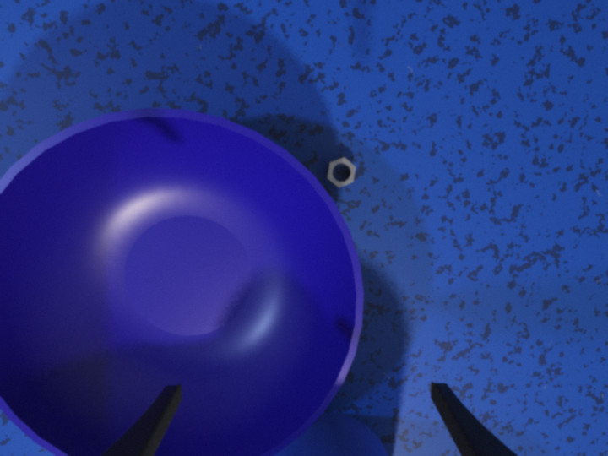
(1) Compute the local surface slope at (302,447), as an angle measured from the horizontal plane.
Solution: roughly 87°
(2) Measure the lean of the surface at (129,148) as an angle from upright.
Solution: roughly 35°
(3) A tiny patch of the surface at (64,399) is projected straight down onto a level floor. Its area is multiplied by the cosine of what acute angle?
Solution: roughly 65°
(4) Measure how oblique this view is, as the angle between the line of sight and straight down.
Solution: roughly 12°
